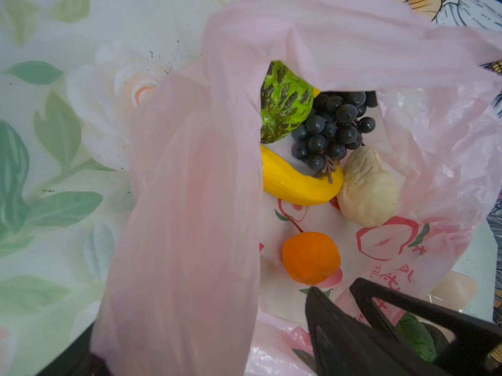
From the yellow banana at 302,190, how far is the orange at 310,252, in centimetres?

5.9 cm

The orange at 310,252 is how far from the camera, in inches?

8.0 in

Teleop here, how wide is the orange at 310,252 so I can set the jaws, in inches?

2.1 in

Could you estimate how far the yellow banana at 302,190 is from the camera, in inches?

8.7 in

